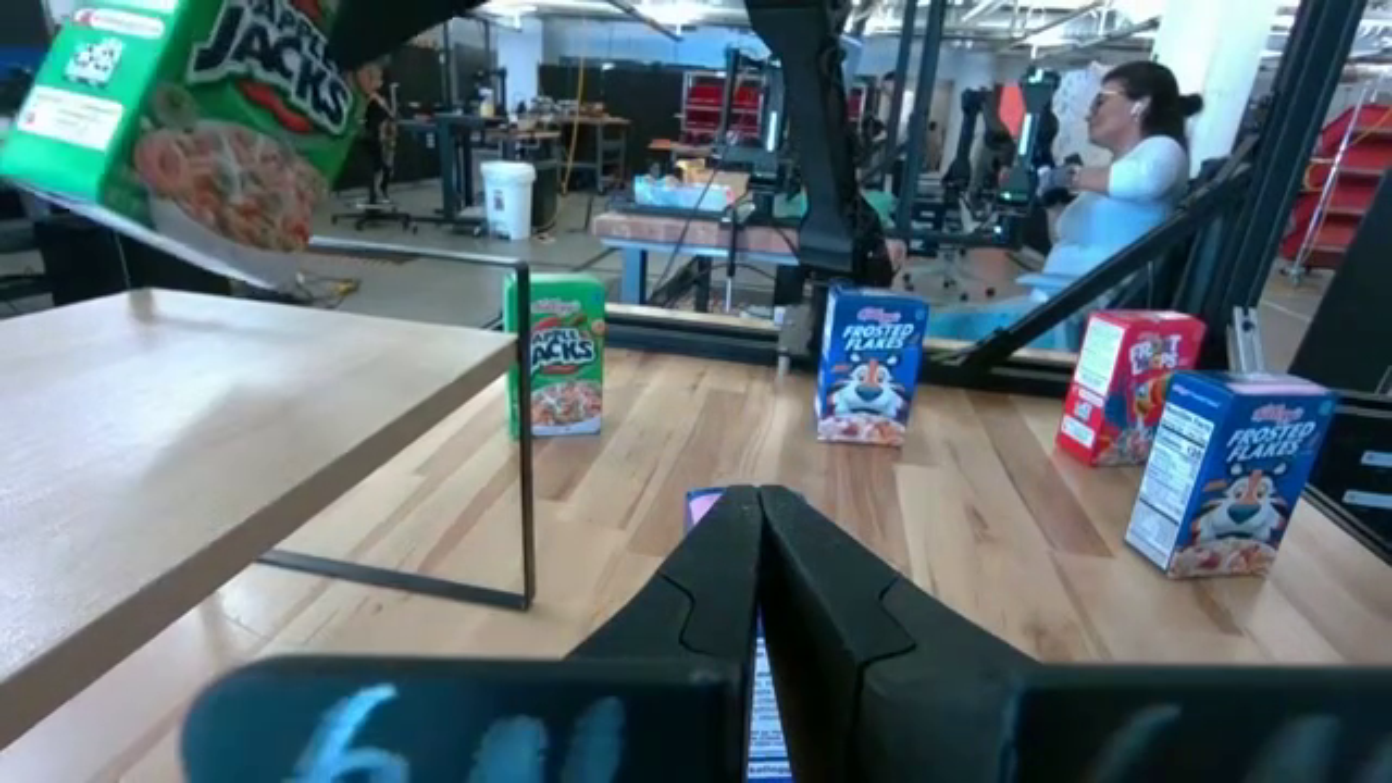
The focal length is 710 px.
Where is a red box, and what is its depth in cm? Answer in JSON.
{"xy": [1138, 344], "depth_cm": 54.1}
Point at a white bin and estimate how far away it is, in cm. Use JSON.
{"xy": [510, 177], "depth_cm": 465.5}
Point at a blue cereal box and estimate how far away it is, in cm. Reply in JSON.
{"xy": [1245, 423], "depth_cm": 39.3}
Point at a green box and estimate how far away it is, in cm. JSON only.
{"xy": [185, 129], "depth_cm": 23.7}
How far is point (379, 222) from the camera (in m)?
4.922
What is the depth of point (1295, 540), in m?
0.484
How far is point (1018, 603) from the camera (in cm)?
39.8
